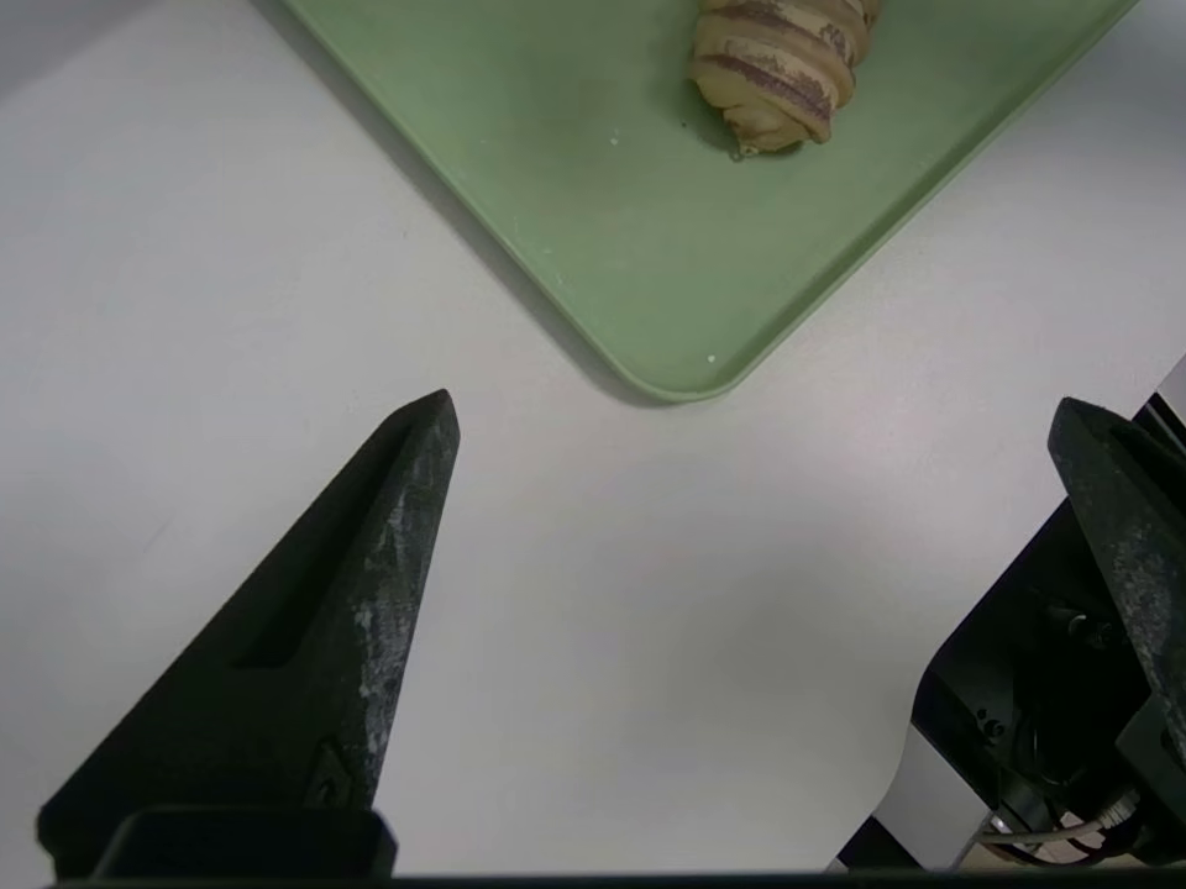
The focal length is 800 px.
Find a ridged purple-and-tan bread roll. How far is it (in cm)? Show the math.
Pixel: (776, 47)
Opposite edges: (689, 77), (854, 77)
Size in pixels = 854 - 689 = 165 px
Actual size ≈ 6.1 cm
Distance from the camera = focal length × actual size / size in pixels = 800 × 6.1 / 165 = 29.6 cm
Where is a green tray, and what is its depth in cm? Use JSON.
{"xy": [682, 245], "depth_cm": 30.6}
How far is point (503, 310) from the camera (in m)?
0.289
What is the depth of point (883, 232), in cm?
32.5
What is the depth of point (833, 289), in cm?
31.6
